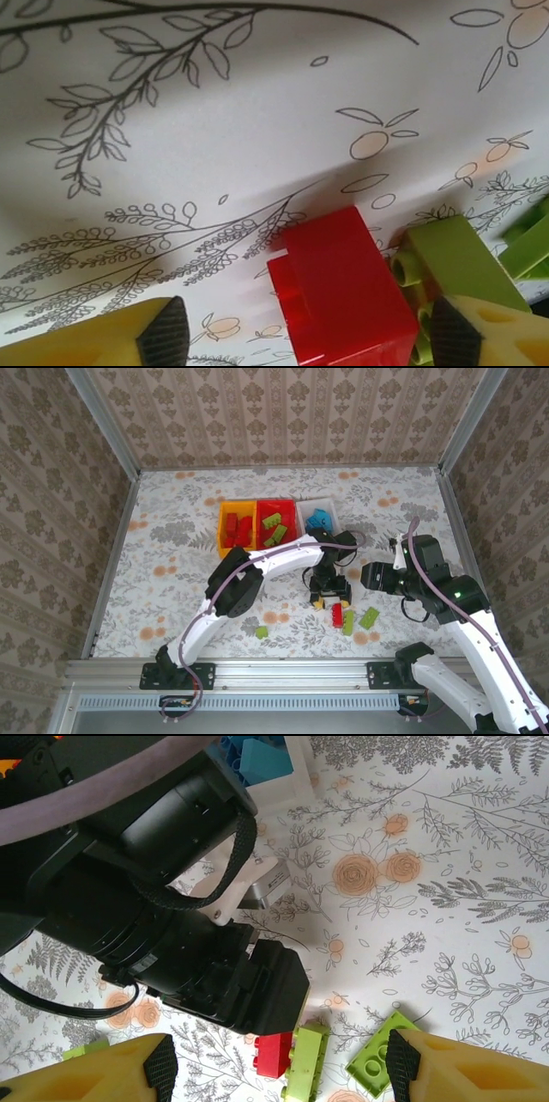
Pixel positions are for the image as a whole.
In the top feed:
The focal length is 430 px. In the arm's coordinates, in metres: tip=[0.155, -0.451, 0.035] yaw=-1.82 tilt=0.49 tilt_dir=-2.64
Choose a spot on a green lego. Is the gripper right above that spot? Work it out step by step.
Green lego: pixel (445, 263)
Going straight down, the gripper lands at: (308, 315)
Gap right in the picture: about 0.041 m
Gap up in the picture: about -0.010 m (measured parallel to the ground, though from here the point appears above the landing spot)
Picture right, in the arm's axes = (cos(yaw), sin(yaw)) = (cos(-1.82), sin(-1.82)) = (-0.247, -0.969)
Picture up, in the arm's axes = (-sin(yaw), cos(yaw)) = (0.969, -0.247)
Move = gap right * picture right + gap up * picture up = 0.041 * (-0.247, -0.969) + (-0.010) * (0.969, -0.247) = (-0.020, -0.037) m
Goal = tip + move = (0.155, -0.451) + (-0.020, -0.037) = (0.135, -0.488) m
Distance to move = sqrt((-0.020)^2 + (-0.037)^2) = 0.042 m
Lined up (within 0.02 m)? 0.042 >= 0.02, so no
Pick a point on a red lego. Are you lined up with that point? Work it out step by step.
Red lego: pixel (347, 318)
Going straight down, the gripper lands at: (308, 315)
Gap right in the picture: about 0.005 m
Gap up in the picture: about 0.009 m
Picture right, in the arm's axes = (cos(yaw), sin(yaw)) = (cos(-1.82), sin(-1.82)) = (-0.247, -0.969)
Picture up, in the arm's axes = (-sin(yaw), cos(yaw)) = (0.969, -0.247)
Move = gap right * picture right + gap up * picture up = 0.005 * (-0.247, -0.969) + 0.009 * (0.969, -0.247) = (0.007, -0.007) m
Goal = tip + move = (0.155, -0.451) + (0.007, -0.007) = (0.162, -0.458) m
Distance to move = sqrt(0.007^2 + (-0.007)^2) = 0.010 m
Lined up (within 0.02 m)? 0.010 < 0.02, so yes
